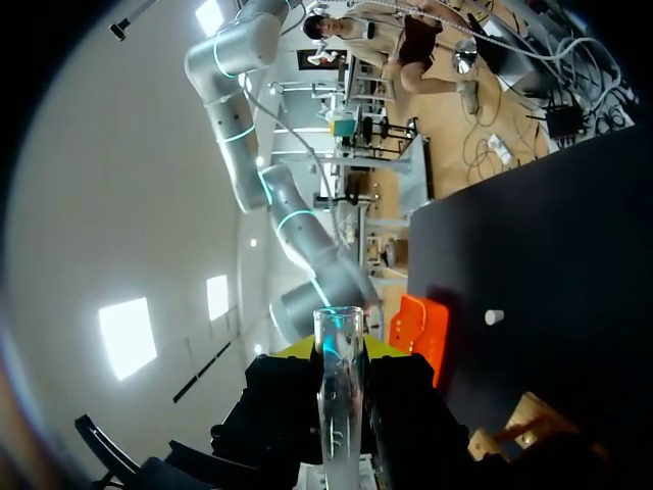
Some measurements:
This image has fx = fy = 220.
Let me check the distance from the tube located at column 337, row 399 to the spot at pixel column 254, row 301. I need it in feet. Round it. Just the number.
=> 15
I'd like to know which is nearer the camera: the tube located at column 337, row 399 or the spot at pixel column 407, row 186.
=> tube located at column 337, row 399
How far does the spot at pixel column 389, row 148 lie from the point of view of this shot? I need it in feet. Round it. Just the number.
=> 11
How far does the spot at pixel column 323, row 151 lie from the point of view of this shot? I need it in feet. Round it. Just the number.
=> 17
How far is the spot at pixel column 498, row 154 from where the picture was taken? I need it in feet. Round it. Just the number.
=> 3
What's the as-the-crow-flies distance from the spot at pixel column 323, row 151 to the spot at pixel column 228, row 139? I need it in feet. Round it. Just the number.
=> 18
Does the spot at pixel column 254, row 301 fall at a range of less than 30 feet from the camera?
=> yes
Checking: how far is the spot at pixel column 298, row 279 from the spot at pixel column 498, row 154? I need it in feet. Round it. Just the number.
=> 16
